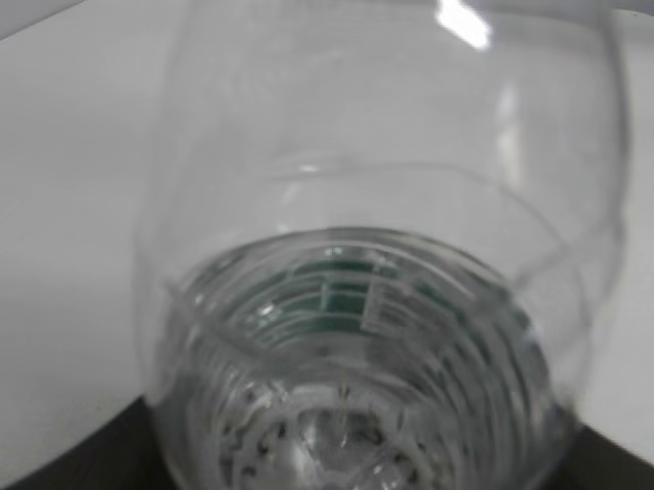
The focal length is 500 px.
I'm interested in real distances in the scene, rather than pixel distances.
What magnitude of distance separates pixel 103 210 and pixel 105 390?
10.7 cm

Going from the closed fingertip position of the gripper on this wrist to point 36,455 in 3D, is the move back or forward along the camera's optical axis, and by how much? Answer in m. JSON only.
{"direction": "forward", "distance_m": 0.031}

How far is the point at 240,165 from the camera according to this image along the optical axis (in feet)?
0.95

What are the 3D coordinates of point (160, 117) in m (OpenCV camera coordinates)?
(-0.107, -0.072, 0.327)

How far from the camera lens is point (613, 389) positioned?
0.580 feet

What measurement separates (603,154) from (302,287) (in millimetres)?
229

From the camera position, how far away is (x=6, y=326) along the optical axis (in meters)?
0.19

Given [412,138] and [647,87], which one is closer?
[412,138]

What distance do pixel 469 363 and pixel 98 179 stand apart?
23.0cm

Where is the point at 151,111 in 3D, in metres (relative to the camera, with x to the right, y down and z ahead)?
(-0.115, -0.077, 0.333)

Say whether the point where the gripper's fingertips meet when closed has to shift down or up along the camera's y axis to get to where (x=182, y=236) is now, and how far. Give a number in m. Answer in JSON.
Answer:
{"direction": "up", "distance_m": 0.032}

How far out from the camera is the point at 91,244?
8.97 inches

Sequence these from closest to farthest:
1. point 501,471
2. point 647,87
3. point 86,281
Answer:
1. point 501,471
2. point 86,281
3. point 647,87

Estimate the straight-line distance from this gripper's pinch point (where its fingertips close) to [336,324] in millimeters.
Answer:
48

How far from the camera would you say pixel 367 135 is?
319 millimetres

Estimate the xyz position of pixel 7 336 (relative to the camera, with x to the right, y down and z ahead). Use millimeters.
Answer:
(-117, 40, 185)

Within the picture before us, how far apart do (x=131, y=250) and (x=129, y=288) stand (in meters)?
0.02

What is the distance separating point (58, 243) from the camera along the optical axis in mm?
226

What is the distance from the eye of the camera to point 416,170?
0.29m

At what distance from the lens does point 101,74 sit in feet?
1.23

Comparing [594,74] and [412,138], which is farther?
[594,74]

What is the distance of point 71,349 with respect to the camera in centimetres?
18.1

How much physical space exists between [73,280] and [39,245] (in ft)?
0.10

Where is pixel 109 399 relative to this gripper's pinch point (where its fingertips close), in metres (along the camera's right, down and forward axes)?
(-0.074, 0.021, 0.046)

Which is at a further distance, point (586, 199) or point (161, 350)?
point (586, 199)

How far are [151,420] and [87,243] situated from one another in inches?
6.52

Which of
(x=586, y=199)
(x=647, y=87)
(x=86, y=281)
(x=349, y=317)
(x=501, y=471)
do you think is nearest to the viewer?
(x=501, y=471)
